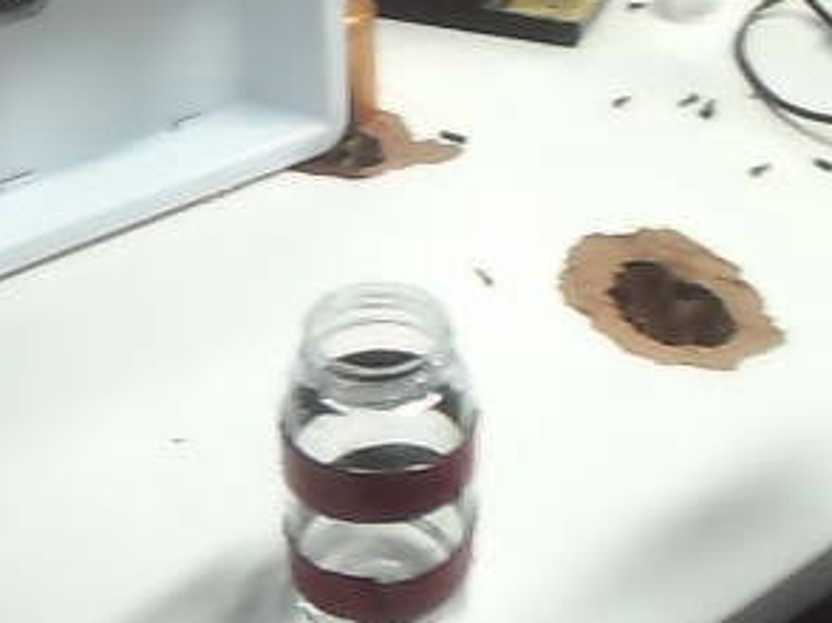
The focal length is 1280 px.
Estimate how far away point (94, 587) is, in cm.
48.6
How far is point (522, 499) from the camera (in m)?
0.511
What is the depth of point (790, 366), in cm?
56.6
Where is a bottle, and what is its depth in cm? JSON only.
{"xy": [377, 414], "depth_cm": 38.2}
